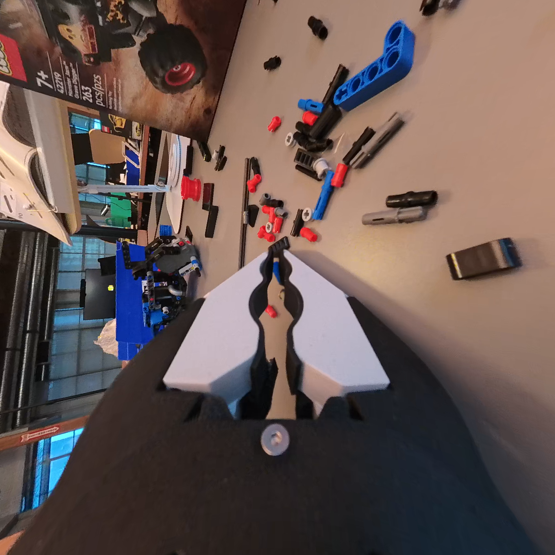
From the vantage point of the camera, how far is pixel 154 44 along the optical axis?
0.661 feet

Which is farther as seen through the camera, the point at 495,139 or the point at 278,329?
the point at 278,329

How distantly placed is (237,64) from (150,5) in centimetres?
7.2

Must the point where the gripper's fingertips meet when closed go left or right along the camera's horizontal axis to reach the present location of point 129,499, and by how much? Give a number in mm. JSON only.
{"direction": "left", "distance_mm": 26}

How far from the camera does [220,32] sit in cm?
20.7

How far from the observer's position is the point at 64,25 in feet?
0.588

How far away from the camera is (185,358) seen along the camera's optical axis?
71 mm

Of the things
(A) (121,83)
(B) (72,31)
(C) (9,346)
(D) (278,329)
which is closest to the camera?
(D) (278,329)

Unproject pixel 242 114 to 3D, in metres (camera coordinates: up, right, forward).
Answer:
(0.143, -0.030, 0.204)

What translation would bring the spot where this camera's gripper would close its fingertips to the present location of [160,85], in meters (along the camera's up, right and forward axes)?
(0.172, -0.114, 0.076)

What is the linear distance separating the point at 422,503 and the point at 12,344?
704.8cm

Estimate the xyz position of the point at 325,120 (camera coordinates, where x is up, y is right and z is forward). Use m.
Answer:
(0.076, 0.023, 0.113)

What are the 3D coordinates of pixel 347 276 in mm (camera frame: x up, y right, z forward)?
(0, 33, 111)

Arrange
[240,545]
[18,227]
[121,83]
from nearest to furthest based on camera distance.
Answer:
[240,545], [121,83], [18,227]

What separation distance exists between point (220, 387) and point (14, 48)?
306 mm

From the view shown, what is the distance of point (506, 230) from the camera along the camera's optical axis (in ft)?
0.213

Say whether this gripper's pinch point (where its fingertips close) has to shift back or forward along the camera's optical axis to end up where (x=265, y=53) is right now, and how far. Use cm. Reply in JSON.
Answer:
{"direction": "forward", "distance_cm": 2.0}

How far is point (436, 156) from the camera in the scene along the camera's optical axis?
0.079 m

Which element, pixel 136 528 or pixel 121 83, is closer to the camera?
pixel 136 528

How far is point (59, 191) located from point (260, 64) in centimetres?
36.1

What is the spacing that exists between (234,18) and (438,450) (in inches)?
12.25

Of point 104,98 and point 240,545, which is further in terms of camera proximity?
point 104,98

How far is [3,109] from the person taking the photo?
0.258 m

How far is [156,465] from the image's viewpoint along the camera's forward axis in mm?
45

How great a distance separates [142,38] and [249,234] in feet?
0.619

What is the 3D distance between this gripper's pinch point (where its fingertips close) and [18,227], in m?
1.341

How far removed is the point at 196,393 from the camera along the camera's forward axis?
0.204 ft
